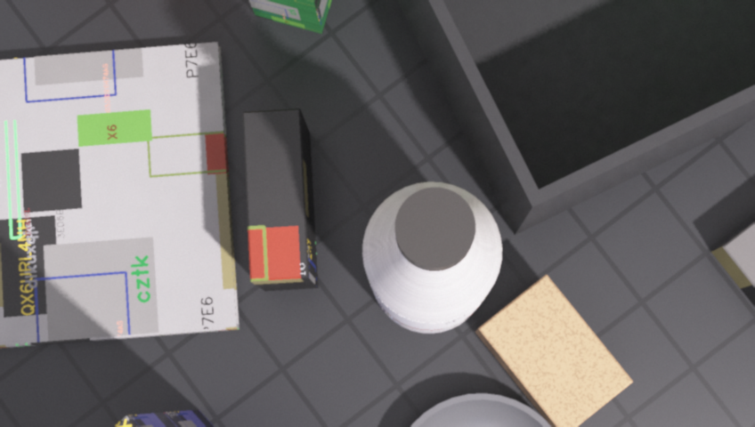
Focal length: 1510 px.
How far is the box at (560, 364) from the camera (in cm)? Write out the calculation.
True span ≈ 6.7 cm
Opposite edges: (510, 302), (597, 410)
Span in pixels = √((597 − 510)² + (410 − 302)²) = 139 px
Distance from the camera = focal length × true span / span in pixels = 1510 × 6.7 / 139 = 72.8 cm
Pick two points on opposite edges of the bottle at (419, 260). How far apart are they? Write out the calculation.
True span ≈ 5.9 cm
Opposite edges: (368, 278), (499, 234)
Span in pixels = √((499 − 368)² + (278 − 234)²) = 138 px
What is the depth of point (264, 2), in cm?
76.6
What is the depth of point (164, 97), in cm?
78.9
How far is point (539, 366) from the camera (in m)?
0.74
